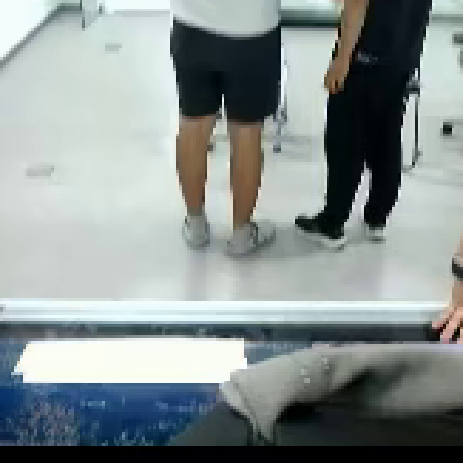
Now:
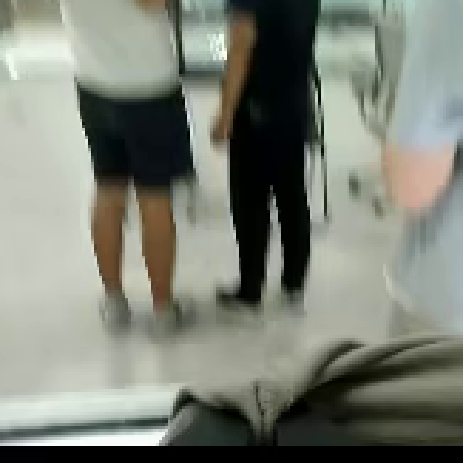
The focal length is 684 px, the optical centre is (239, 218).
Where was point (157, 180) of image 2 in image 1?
[249, 116]
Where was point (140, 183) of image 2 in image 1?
[231, 117]
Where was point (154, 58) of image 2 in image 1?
out of view
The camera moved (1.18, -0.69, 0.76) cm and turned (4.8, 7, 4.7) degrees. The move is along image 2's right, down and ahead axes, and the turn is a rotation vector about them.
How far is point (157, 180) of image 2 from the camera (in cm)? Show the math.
Match in image 1: (249, 116)
Lens distortion: small
Without the rotation = (249, 116) rotated by (-4.8, -7, -4.7) degrees = (159, 176)
Disparity in y = 176 − 180 = -4 px, too small to triangulate
Estimated depth ≈ 158.3 cm
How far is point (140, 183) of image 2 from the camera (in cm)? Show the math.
Match in image 1: (231, 117)
Lens distortion: small
Without the rotation = (231, 117) rotated by (-4.8, -7, -4.7) degrees = (141, 179)
Disparity in y = 179 − 183 = -4 px, too small to triangulate
Estimated depth ≈ 159.8 cm
